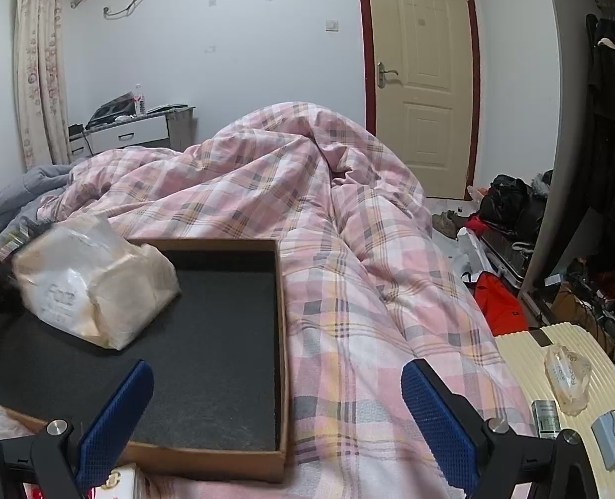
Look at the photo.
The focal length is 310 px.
the white-and-beige face-tissue pack at <94, 286>-pixel <454, 324> closer to camera	the white-and-beige face-tissue pack at <94, 286>
depth at pixel <344, 374>	6in
estimated depth of the pink plaid duvet at <353, 286>	10in
pixel <118, 39> camera depth	63in
depth of pixel <245, 156>	22in
pixel <176, 256> camera distance	12in
pixel <393, 49> depth (from camera)	69in
distance camera to pixel <87, 172>	23in
